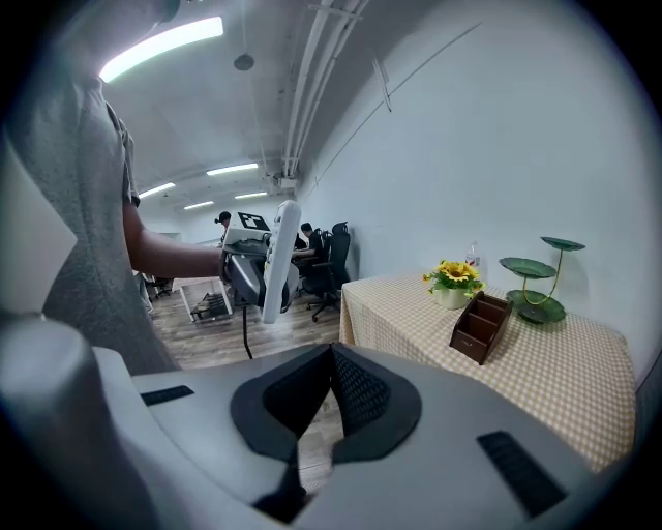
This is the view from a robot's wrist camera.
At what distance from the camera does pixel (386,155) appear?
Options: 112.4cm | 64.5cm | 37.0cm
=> 112.4cm
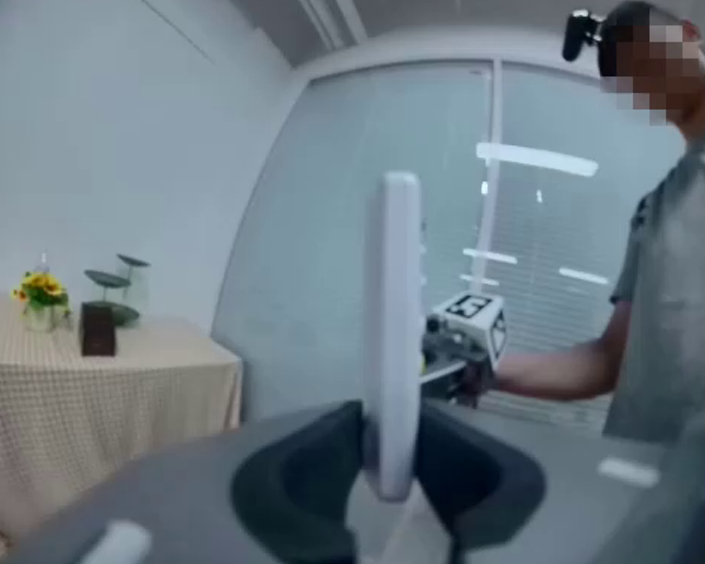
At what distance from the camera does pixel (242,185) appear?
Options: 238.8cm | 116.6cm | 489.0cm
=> 116.6cm
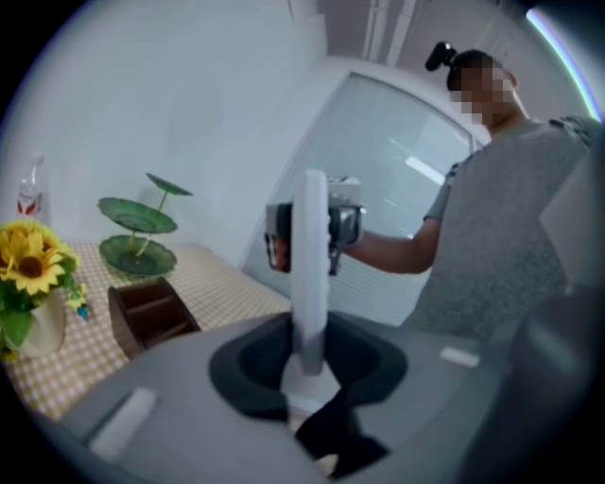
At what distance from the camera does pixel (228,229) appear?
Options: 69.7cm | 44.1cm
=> 69.7cm
